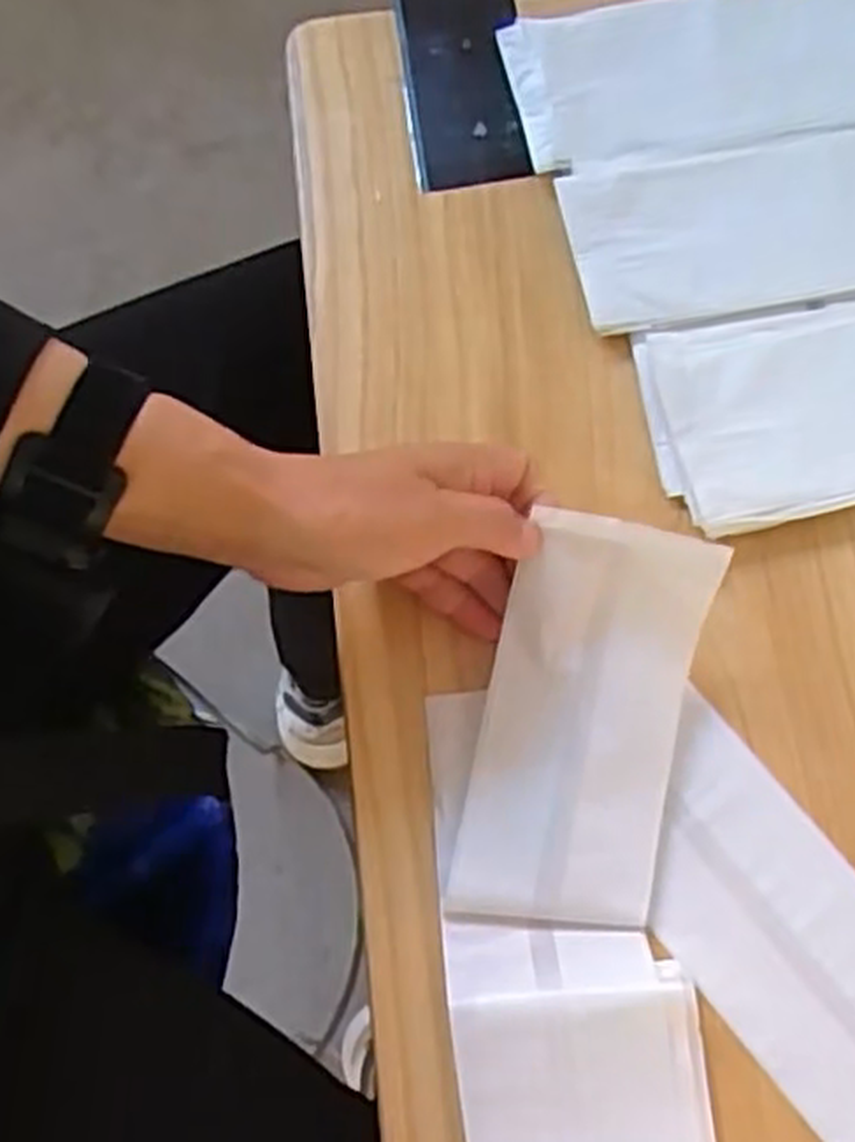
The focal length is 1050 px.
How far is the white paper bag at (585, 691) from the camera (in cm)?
39.7
